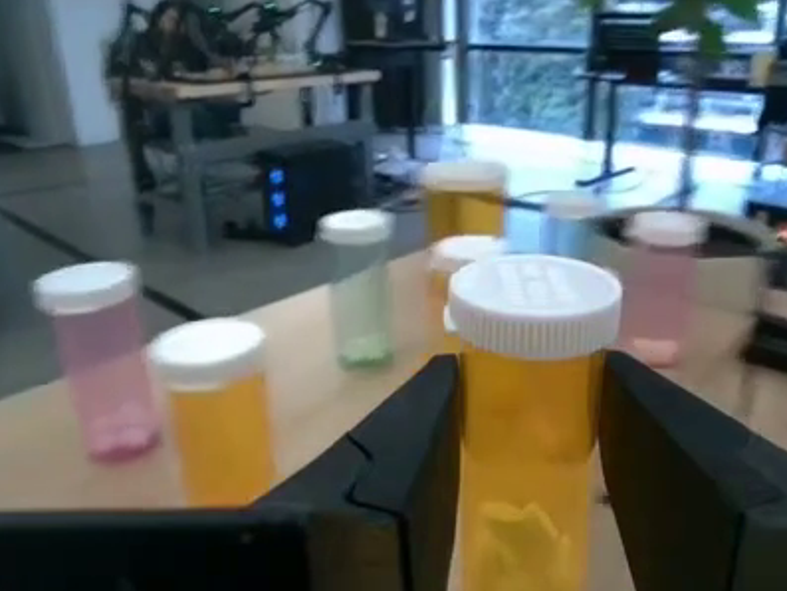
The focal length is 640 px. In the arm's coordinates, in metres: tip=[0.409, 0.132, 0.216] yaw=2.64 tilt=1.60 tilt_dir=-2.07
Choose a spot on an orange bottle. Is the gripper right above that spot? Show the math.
Orange bottle: at (532, 413)
Where the gripper would land: (525, 383)
Gap right in the image ≈ 0.001 m
Gap up in the image ≈ -0.010 m
Image right, in the arm's axes = (cos(yaw), sin(yaw)) = (cos(2.64), sin(2.64)) = (-0.877, 0.481)
Image up, in the arm's axes = (-sin(yaw), cos(yaw)) = (-0.481, -0.877)
Move = gap right * image right + gap up * image up = 0.001 * (-0.877, 0.481) + (-0.010) * (-0.481, -0.877) = (0.004, 0.009) m
Goal = tip + move = (0.409, 0.132) + (0.004, 0.009) = (0.413, 0.141) m
Length of the move = sqrt(0.004^2 + 0.009^2) = 0.010 m
Lined up (within 0.02 m)? 0.010 < 0.02, so yes
